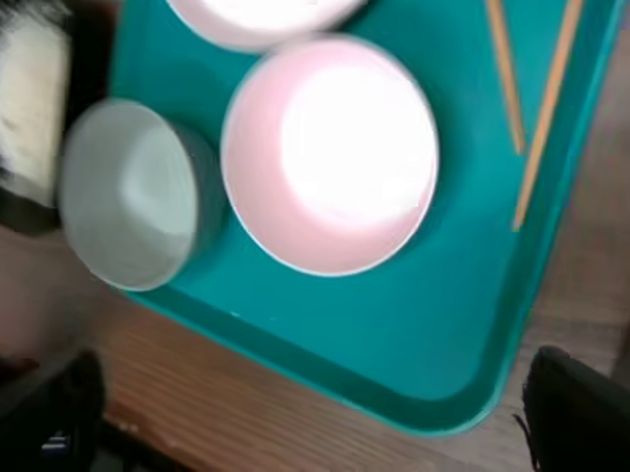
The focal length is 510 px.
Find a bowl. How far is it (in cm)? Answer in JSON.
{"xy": [329, 150], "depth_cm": 30.1}
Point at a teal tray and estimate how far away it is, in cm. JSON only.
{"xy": [397, 337], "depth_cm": 29.9}
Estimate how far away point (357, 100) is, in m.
0.283
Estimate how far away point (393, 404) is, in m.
0.296
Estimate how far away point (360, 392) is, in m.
0.303
